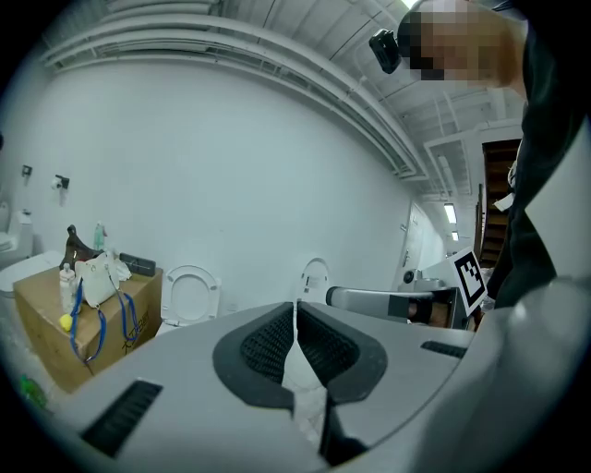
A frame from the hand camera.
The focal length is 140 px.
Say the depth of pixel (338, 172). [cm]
~144.0 centimetres.
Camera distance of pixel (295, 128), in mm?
~1191 millimetres.
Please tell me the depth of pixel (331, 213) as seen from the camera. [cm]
~142.0 centimetres.
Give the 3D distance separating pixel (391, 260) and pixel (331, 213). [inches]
~60.7 inches.
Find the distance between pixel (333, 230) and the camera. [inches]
~57.1 inches.
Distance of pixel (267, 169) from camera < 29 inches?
No.
